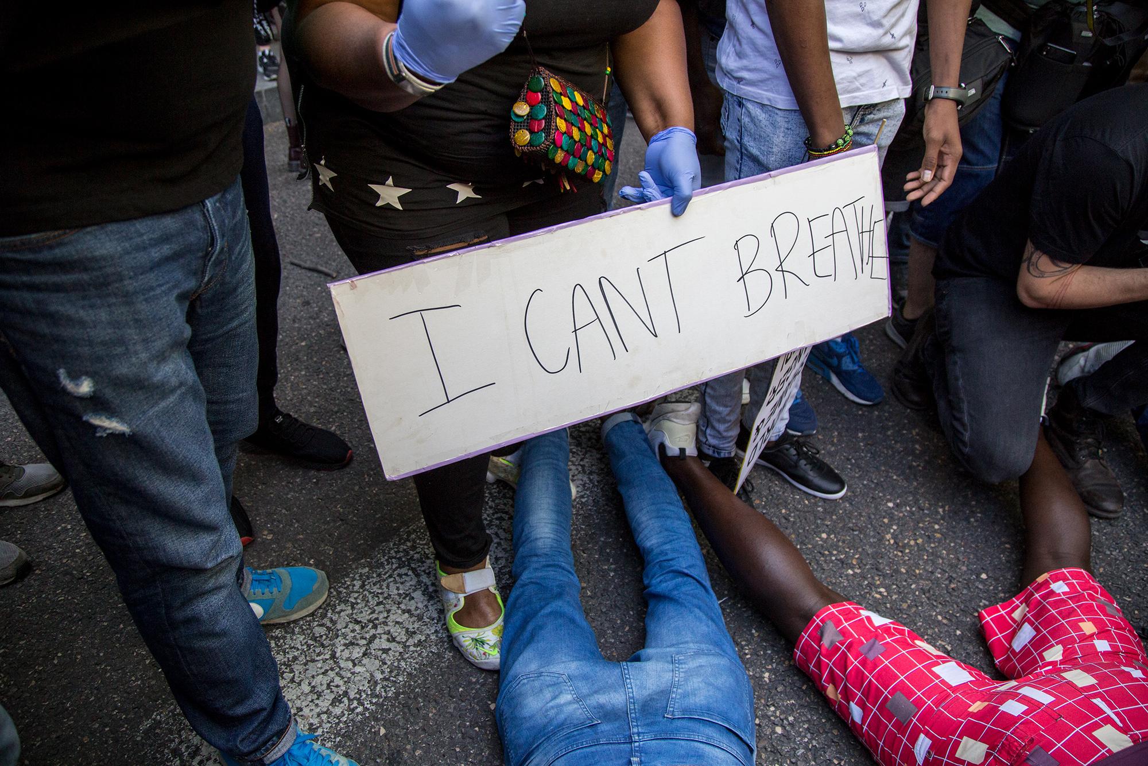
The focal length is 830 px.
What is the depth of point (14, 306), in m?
0.901
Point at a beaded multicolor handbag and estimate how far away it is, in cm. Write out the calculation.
Location: (561, 127)
Edge pixels: (522, 87), (607, 174)
Apparent size = √((607 - 522)² + (174 - 87)²) = 122 px
Physical size ≈ 18.1 cm
Distance from the camera = focal length · physical size / apparent size = 830 · 18.1 / 122 = 123.1 cm
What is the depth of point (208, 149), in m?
1.004
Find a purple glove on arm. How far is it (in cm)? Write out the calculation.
Location: (668, 170)
Edge pixels: (651, 201), (690, 130)
Apparent size = √((690 - 651)² + (201 - 130)²) = 81 px
Physical size ≈ 13.7 cm
Distance from the camera = focal length · physical size / apparent size = 830 · 13.7 / 81 = 140.4 cm
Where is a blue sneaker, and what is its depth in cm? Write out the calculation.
Location: (284, 592)
Edge pixels: (244, 595), (326, 588)
Apparent size = √((326 - 244)² + (595 - 588)²) = 82 px
Physical size ≈ 16.5 cm
Distance from the camera = focal length · physical size / apparent size = 830 · 16.5 / 82 = 167.0 cm
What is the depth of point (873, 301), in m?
1.588
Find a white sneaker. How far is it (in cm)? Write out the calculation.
Location: (464, 635)
Edge pixels: (459, 573), (488, 669)
Apparent size = √((488 - 459)² + (669 - 573)²) = 100 px
Physical size ≈ 19.5 cm
Distance from the camera = focal length · physical size / apparent size = 830 · 19.5 / 100 = 161.8 cm
